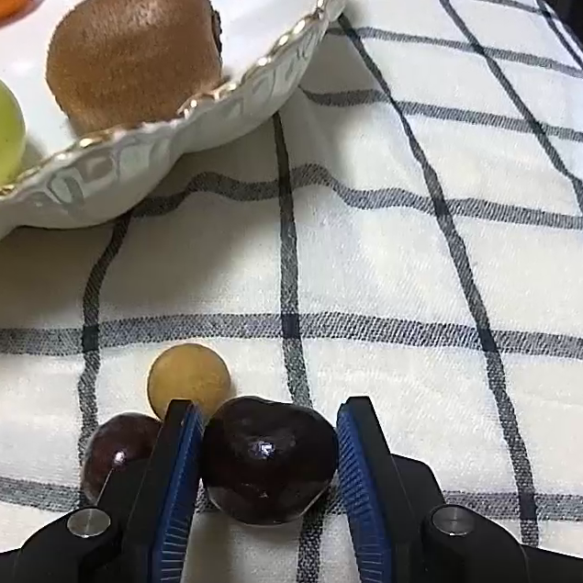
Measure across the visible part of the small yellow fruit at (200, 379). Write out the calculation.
True span: about 2.2 cm
Edge pixels: (146, 383), (231, 377)
Apparent span = sqrt((231 - 146)^2 + (383 - 377)^2) = 85 px
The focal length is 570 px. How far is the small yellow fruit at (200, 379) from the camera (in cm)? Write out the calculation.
Distance = focal length * true span / apparent span = 570 * 2.2 / 85 = 14.8 cm
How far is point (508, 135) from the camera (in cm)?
21.1
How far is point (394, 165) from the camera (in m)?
0.20
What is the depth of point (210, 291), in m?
0.17
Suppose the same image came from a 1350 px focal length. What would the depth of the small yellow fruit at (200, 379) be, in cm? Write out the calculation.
Distance = focal length * true span / apparent span = 1350 * 2.2 / 85 = 34.9 cm
